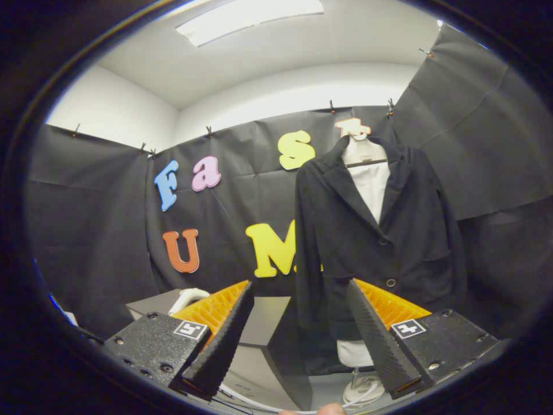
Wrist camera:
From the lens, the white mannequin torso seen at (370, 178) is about 45.6 cm away.
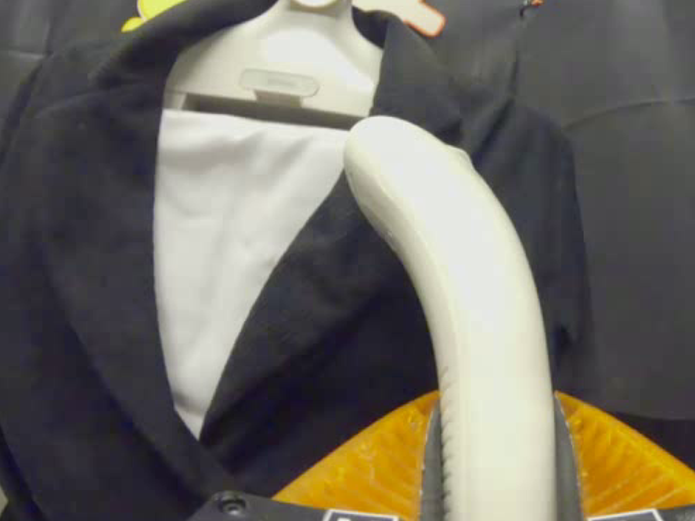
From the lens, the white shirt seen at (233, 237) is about 22.5 cm away.
